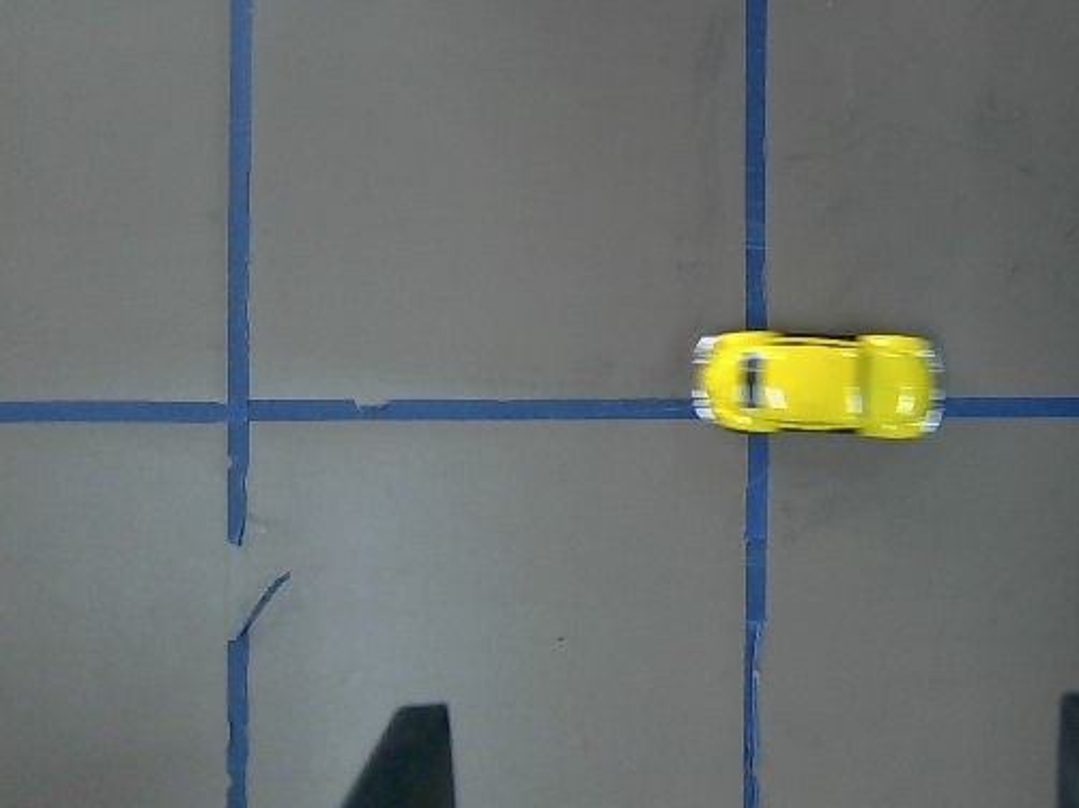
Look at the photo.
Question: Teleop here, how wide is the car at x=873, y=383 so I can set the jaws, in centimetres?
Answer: Approximately 4.4 cm

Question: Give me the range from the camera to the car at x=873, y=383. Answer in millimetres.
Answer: Approximately 445 mm

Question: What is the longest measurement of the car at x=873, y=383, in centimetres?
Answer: Approximately 11.5 cm

